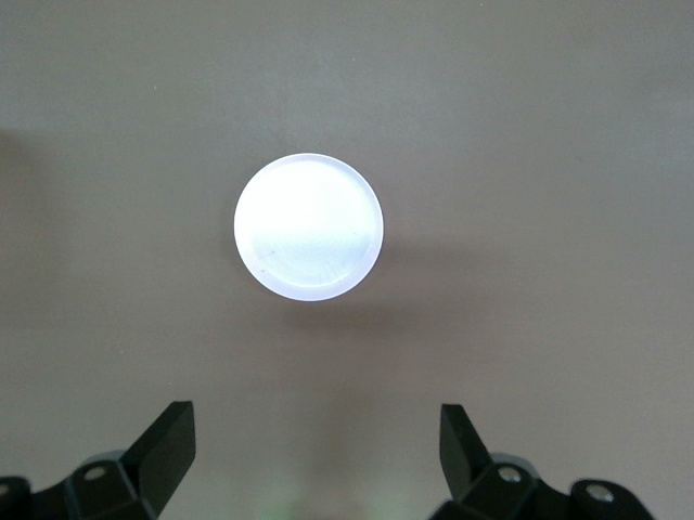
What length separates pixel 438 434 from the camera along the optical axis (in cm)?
60.4

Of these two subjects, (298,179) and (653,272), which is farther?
(653,272)

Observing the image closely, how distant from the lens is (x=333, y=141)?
0.516m

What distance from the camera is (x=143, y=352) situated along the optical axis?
0.574 meters

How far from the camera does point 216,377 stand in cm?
58.3

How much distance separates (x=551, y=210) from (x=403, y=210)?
19.0 centimetres

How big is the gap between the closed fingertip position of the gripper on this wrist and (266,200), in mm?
396

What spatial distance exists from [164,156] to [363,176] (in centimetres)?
24.9

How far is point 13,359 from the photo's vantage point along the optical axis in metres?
0.575

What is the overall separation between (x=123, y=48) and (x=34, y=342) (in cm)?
40.8

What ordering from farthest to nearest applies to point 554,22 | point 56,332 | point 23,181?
1. point 56,332
2. point 23,181
3. point 554,22

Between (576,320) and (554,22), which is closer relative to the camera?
(554,22)

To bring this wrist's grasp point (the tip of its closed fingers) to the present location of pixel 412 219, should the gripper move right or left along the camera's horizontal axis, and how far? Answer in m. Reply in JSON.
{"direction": "right", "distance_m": 0.091}

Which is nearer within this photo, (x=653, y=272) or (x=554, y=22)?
(x=554, y=22)

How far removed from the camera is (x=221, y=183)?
0.526 meters

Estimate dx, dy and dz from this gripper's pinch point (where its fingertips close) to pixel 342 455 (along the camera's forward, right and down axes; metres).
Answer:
(0.447, 0.000, 0.224)

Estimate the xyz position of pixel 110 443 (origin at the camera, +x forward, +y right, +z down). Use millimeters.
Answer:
(604, -348, 265)

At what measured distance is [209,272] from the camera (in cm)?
55.1

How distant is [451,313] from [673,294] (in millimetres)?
303

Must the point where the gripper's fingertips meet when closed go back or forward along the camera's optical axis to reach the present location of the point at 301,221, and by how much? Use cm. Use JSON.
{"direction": "forward", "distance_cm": 36.8}

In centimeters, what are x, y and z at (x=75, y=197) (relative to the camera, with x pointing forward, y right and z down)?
(52.8, -34.8, -8.1)

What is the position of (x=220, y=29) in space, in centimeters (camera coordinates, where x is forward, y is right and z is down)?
(48.8, -15.1, -27.2)

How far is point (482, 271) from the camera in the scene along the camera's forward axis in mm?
553

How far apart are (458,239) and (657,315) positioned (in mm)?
300

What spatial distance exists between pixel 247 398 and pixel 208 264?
0.197m

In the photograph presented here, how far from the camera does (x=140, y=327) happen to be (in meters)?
0.566

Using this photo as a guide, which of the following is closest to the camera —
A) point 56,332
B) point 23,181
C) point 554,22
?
point 554,22
